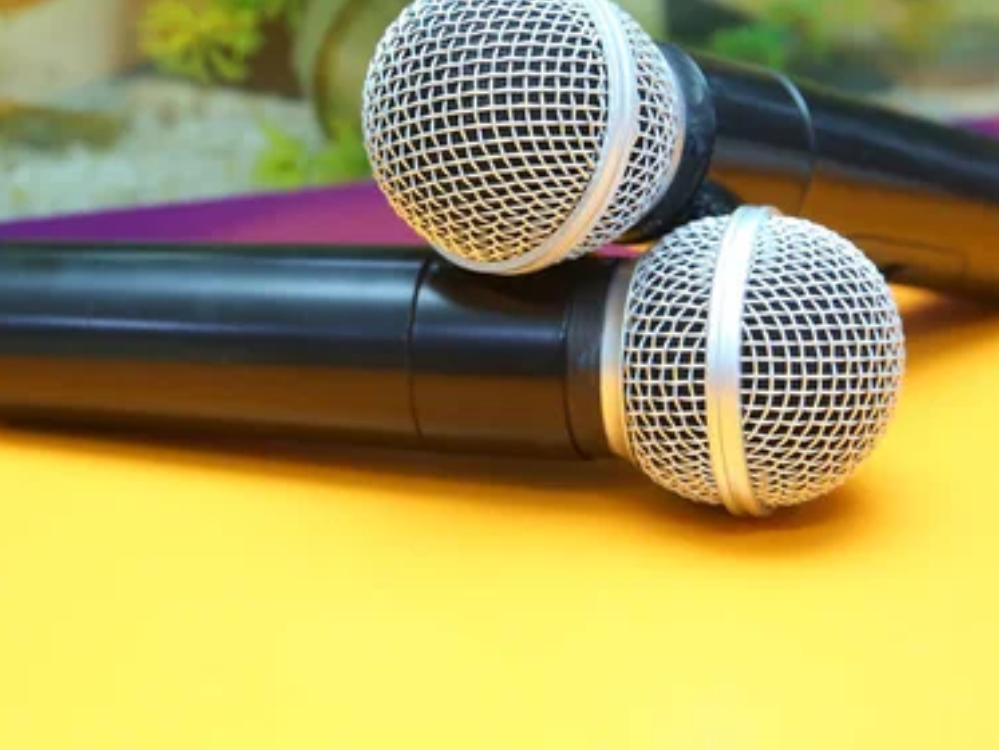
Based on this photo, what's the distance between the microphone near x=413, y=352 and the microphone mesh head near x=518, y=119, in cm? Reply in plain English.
The 3D distance between the microphone near x=413, y=352 and the microphone mesh head near x=518, y=119 comes to 5.6 cm.
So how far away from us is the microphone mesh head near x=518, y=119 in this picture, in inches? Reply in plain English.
In this image, the depth of the microphone mesh head near x=518, y=119 is roughly 17.2 in.
